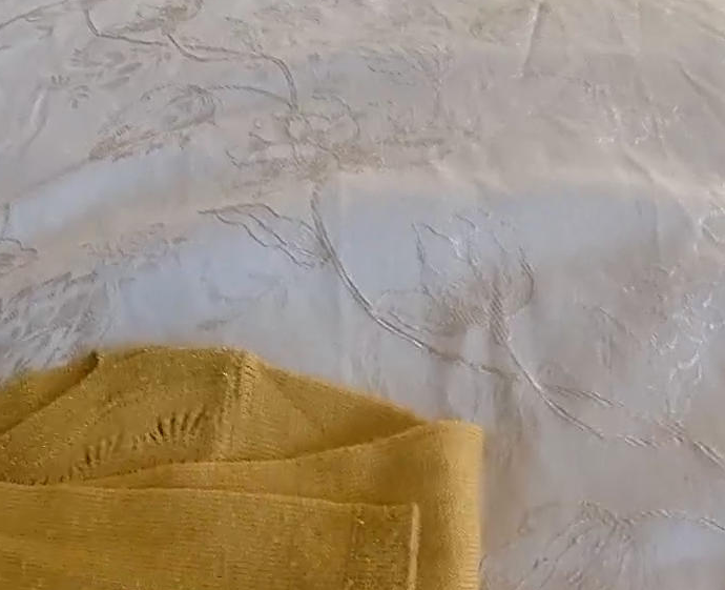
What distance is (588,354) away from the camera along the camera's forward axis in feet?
0.781

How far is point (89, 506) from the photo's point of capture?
0.682 feet

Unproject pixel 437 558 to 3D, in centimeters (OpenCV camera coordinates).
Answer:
(2.0, 6.8, 19.6)

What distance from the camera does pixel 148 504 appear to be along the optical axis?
0.683ft

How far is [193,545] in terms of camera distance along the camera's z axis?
20.1cm

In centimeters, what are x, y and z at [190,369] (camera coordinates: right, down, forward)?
(-5.2, 2.2, 23.6)

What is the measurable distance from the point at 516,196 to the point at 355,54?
12.1 cm

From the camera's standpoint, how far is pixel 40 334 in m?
0.254

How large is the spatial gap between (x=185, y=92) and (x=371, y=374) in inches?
6.99

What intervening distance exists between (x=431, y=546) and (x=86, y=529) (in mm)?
96

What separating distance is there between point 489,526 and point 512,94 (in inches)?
7.66

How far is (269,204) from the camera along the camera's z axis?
282 mm

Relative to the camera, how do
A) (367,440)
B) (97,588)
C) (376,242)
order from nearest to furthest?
1. (97,588)
2. (367,440)
3. (376,242)

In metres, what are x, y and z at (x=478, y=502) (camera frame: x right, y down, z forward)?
(0.032, 0.055, 0.207)

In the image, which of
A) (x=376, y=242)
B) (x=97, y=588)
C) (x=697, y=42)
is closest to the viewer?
(x=97, y=588)

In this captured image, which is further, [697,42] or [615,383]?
[697,42]

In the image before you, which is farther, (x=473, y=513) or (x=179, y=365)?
(x=179, y=365)

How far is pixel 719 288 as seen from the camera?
0.249m

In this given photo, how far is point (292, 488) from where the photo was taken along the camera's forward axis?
0.211 m

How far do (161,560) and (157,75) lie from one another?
0.241 m

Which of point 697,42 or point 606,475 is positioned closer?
point 606,475

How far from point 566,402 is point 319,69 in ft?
0.642

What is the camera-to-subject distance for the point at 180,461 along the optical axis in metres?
0.220
